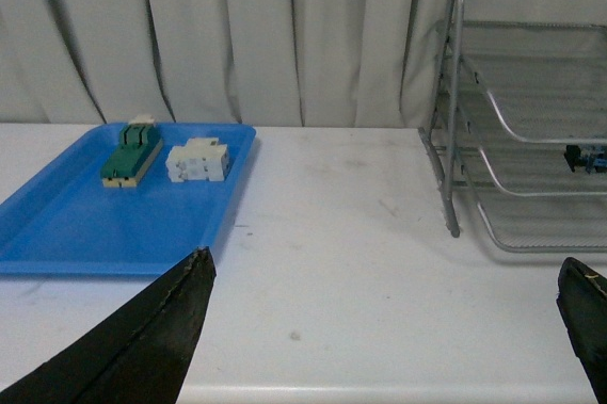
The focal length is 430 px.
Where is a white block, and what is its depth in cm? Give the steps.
Location: (200, 161)
Endpoints: (166, 160), (228, 159)
Span in the image = √((228 − 166)² + (160 − 159)²) = 62 px
True span ≈ 8.4 cm
Depth = focal length × true span ÷ span in the image = 430 × 8.4 ÷ 62 = 58.3 cm
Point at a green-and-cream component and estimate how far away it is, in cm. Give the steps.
Location: (131, 155)
Endpoints: (117, 147), (151, 165)
Span in the image = √((151 − 117)² + (165 − 147)²) = 38 px
True span ≈ 5.5 cm
Depth = focal length × true span ÷ span in the image = 430 × 5.5 ÷ 38 = 62.2 cm
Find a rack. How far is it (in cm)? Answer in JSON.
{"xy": [458, 115], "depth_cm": 52.6}
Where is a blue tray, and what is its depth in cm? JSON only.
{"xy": [64, 223], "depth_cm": 52.3}
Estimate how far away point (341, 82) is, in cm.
70.2
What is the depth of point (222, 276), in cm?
45.1
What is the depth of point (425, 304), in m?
0.42
